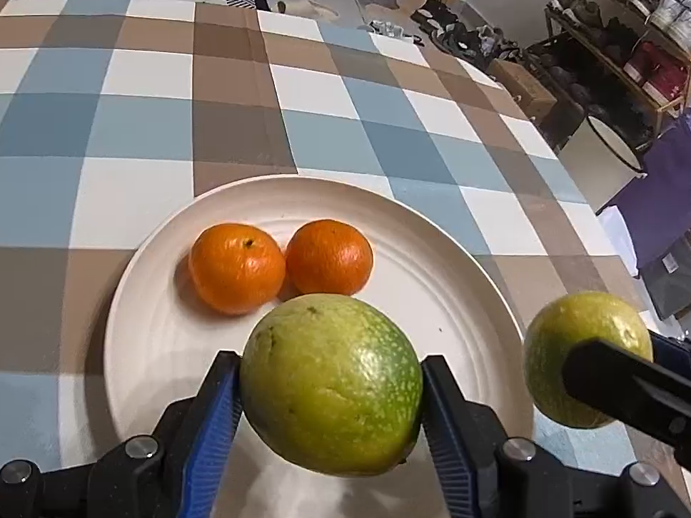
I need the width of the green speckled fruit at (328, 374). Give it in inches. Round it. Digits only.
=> 2
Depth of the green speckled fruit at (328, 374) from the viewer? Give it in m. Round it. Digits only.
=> 0.10
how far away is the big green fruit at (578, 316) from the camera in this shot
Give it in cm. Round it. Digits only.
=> 12
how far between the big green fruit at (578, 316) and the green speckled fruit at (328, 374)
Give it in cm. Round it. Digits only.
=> 8
